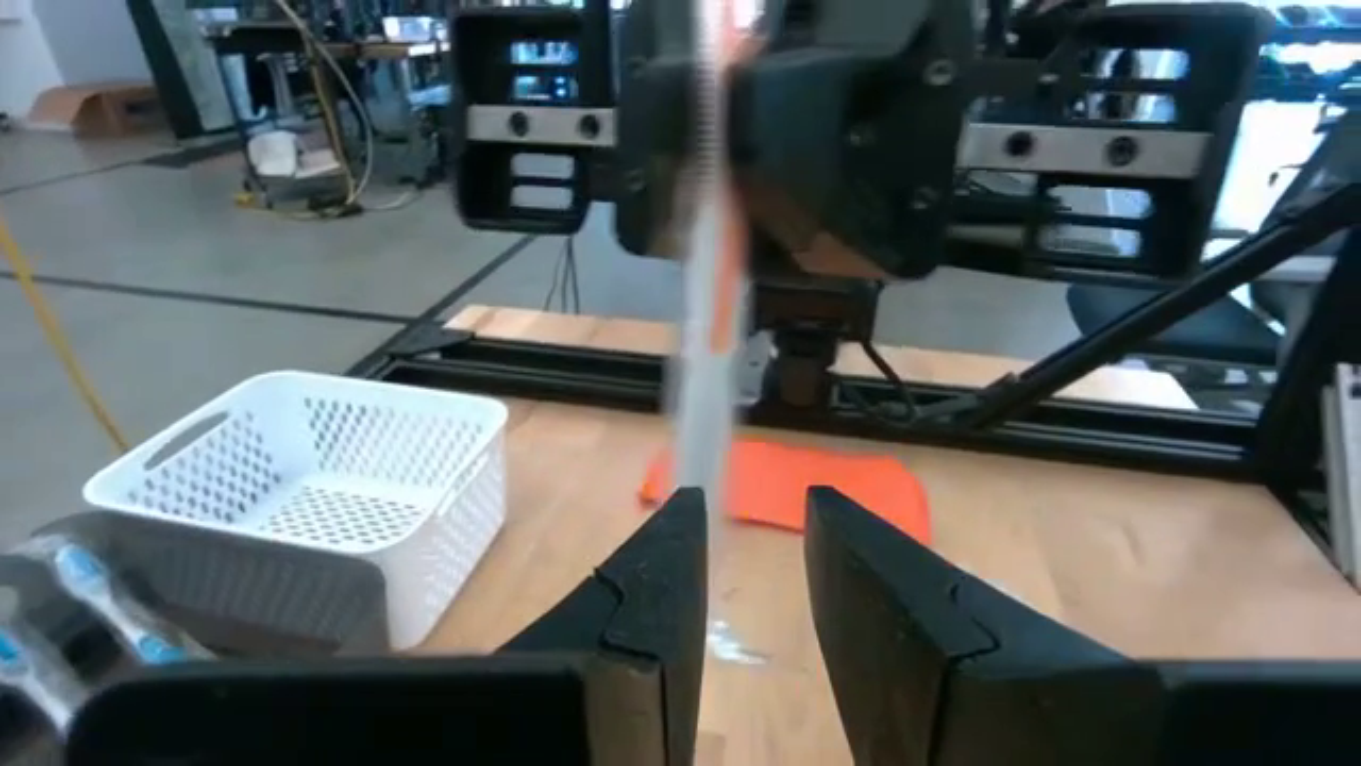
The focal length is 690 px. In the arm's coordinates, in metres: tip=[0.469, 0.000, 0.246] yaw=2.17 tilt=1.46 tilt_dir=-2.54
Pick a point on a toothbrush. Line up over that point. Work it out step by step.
Toothbrush: at (158, 645)
Going straight down, the gripper lands: below the image
Offset right in the image: about -0.257 m
Offset up in the image: about 0.143 m
Image right, in the arm's axes = (cos(yaw), sin(yaw)) = (cos(2.17), sin(2.17)) = (-0.564, 0.826)
Image up, in the arm's axes = (-sin(yaw), cos(yaw)) = (-0.826, -0.564)
Move = offset right * image right + offset up * image up = -0.257 * (-0.564, 0.826) + 0.143 * (-0.826, -0.564) = (0.027, -0.293) m
Goal = tip + move = (0.469, 0.000) + (0.027, -0.293) = (0.496, -0.293) m
Length of the move = sqrt(0.027^2 + (-0.293)^2) = 0.294 m
Lined up before moving (within 0.02 m)? 0.294 >= 0.02, so no
